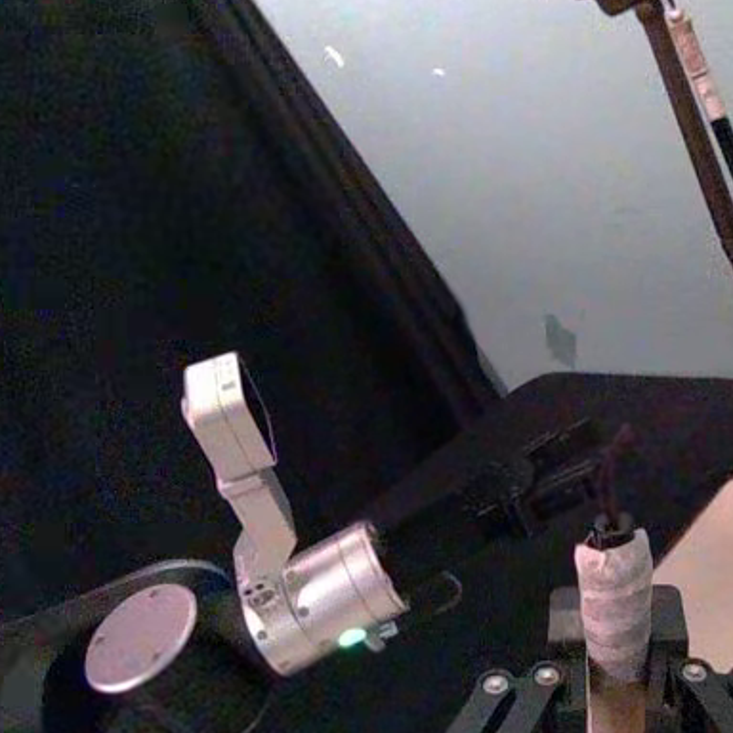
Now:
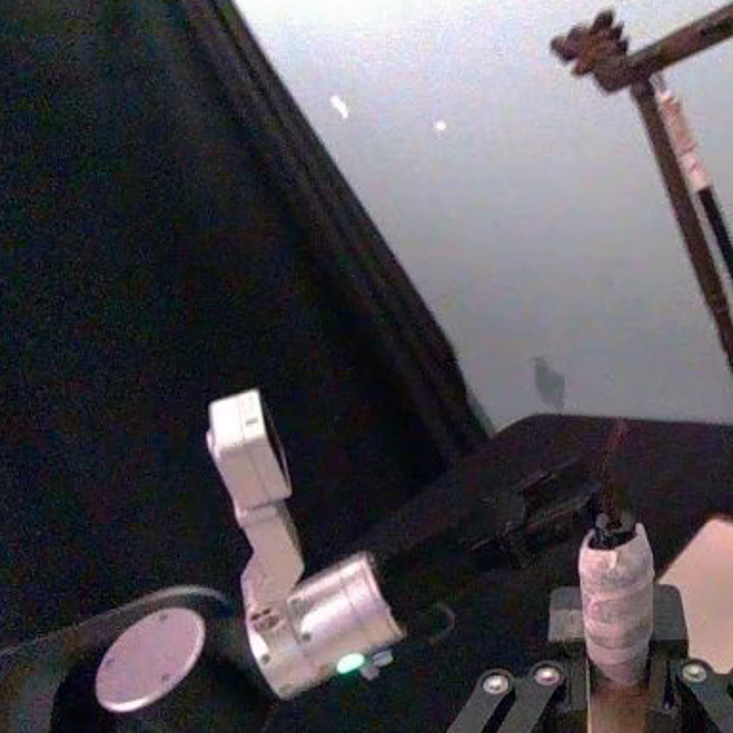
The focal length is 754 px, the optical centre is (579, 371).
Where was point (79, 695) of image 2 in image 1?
[70, 675]
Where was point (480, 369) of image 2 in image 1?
[489, 327]
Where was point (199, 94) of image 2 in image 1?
[187, 45]
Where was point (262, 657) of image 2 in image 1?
[258, 634]
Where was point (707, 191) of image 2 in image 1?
[722, 121]
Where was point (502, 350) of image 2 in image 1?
[512, 306]
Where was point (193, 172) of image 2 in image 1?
[186, 129]
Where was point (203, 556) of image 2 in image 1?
[214, 523]
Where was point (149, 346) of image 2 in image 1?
[149, 311]
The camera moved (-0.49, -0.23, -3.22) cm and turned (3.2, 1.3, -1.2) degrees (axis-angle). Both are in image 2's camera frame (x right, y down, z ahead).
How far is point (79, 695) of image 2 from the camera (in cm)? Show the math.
Match in image 1: (70, 675)
Lens distortion: small
Without the rotation = (70, 675) rotated by (-3.2, -1.3, 1.2) degrees = (25, 719)
Shift in x = 25 − 79 = -54 px
Pixels from centre = 25 − 579 = -554 px
Depth = (focal length × move right − pixels from centre × move ahead) ÷ shift = (754 × (-0.49) − (-554) × (-3.22)) ÷ (-54) = (-369.46 − 1783.88) ÷ (-54) = -2153.34 ÷ (-54) = 39.9 cm
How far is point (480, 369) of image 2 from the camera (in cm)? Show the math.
Match in image 1: (489, 327)
Lens distortion: small
Without the rotation = (489, 327) rotated by (-3.2, -1.3, 1.2) degrees = (472, 367)
Shift in x = 472 − 480 = -8 px, too small to triangulate
Estimated depth ≈ 104.2 cm
